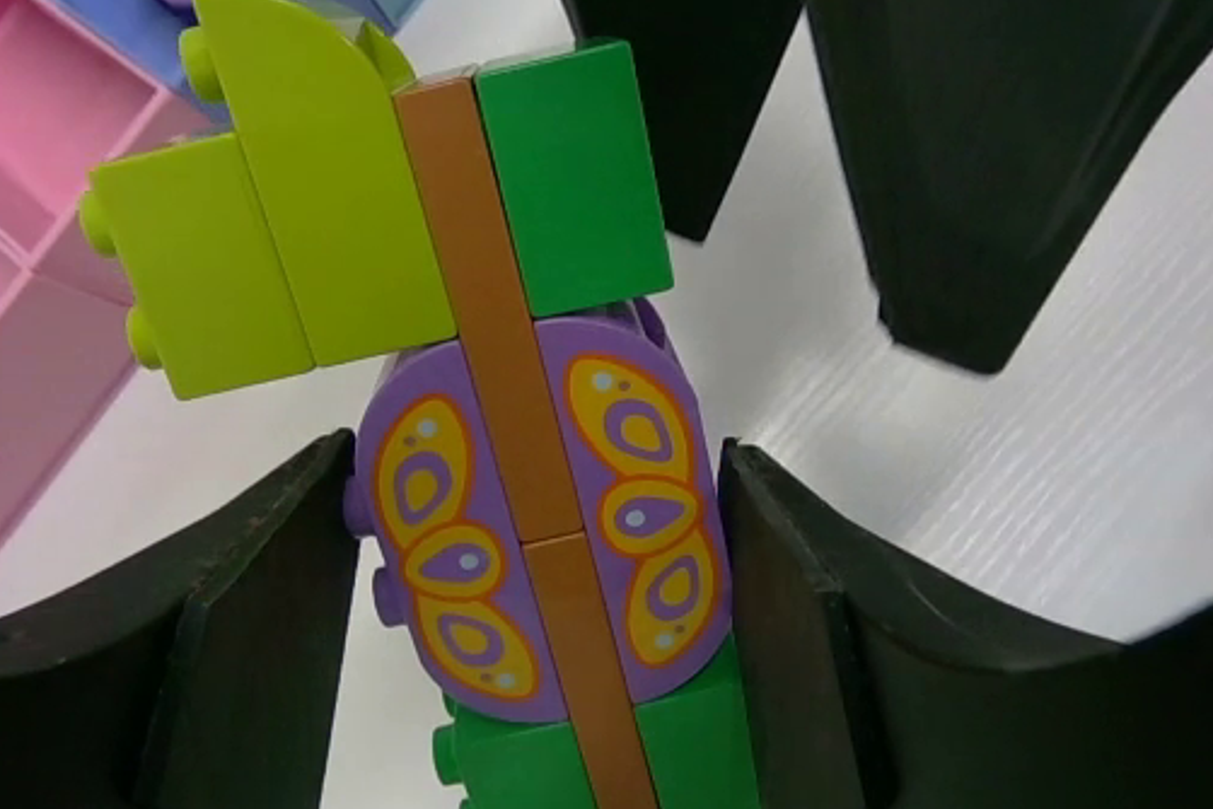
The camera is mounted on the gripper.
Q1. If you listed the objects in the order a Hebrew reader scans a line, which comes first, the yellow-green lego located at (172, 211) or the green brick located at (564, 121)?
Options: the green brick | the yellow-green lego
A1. the green brick

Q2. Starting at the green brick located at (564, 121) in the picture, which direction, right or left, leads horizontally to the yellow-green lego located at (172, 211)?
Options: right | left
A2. left

